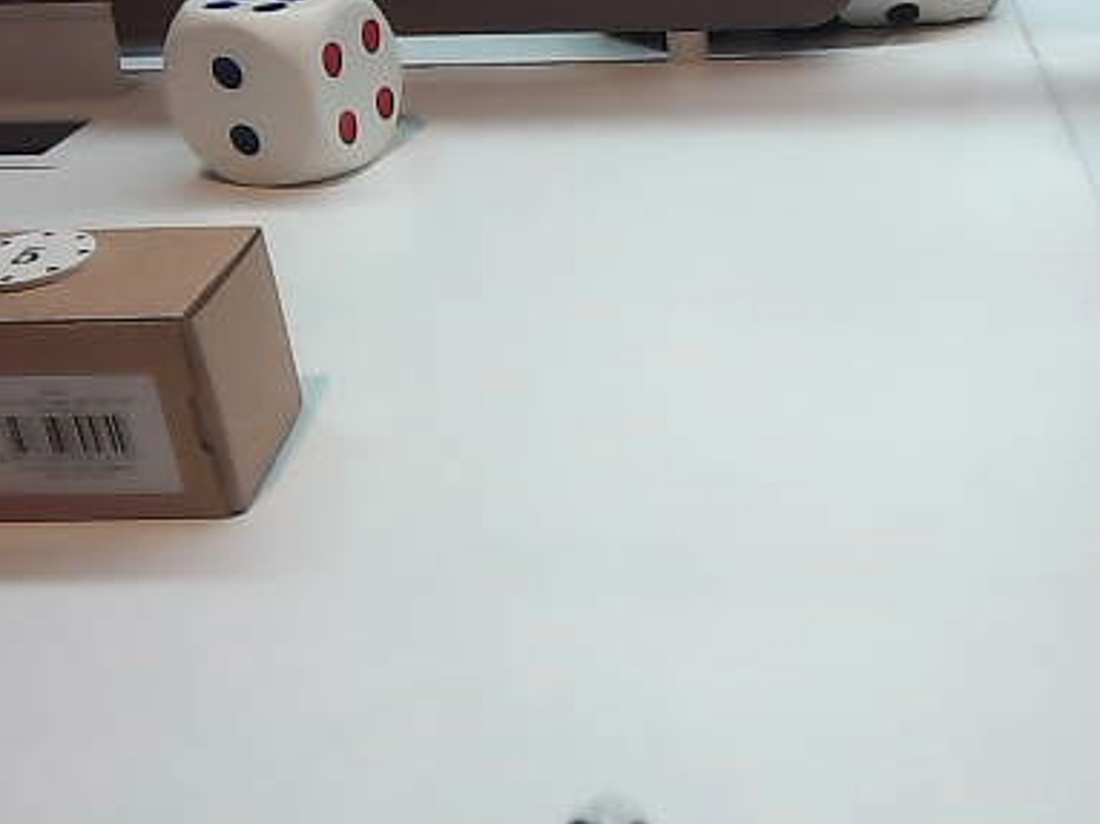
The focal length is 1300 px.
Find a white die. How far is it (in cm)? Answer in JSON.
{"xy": [285, 76], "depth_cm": 59.0}
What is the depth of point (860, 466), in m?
0.399
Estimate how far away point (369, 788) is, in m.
0.296
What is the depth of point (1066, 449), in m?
0.402
